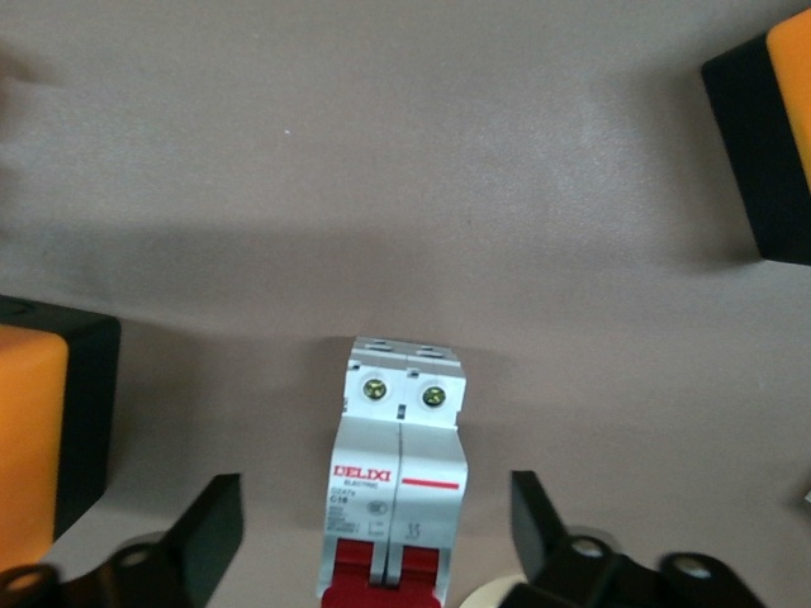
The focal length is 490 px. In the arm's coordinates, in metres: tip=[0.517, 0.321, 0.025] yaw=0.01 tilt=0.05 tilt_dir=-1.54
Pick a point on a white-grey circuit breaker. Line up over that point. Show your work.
White-grey circuit breaker: pixel (399, 457)
Going straight down, the gripper lands at: (376, 484)
Gap right in the image ≈ 0.008 m
Gap up in the image ≈ 0.025 m
Image right, in the arm's axes = (cos(yaw), sin(yaw)) = (cos(0.01), sin(0.01)) = (1.000, 0.010)
Image up, in the arm's axes = (-sin(yaw), cos(yaw)) = (-0.010, 1.000)
Move = gap right × image right + gap up × image up = 0.008 × (1.000, 0.010) + 0.025 × (-0.010, 1.000) = (0.008, 0.025) m
Goal = tip + move = (0.517, 0.321) + (0.008, 0.025) = (0.525, 0.346) m
Length of the move = √(0.008² + 0.025²) = 0.026 m
Lined up to begin with (within 0.02 m)? 0.026 ≥ 0.02, so no
